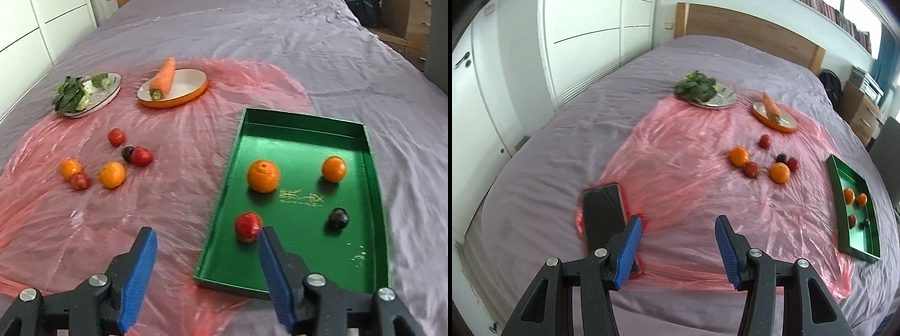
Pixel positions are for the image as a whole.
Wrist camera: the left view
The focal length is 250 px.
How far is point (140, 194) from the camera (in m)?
0.363
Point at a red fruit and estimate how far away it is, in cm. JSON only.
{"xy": [247, 226], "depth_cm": 27.8}
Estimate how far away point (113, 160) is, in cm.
43.1
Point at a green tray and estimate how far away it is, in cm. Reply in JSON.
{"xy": [371, 179], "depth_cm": 31.0}
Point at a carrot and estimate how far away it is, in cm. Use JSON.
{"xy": [162, 78], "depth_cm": 53.8}
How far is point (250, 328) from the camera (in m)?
0.222
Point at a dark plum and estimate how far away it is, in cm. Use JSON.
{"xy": [338, 217], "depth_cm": 27.4}
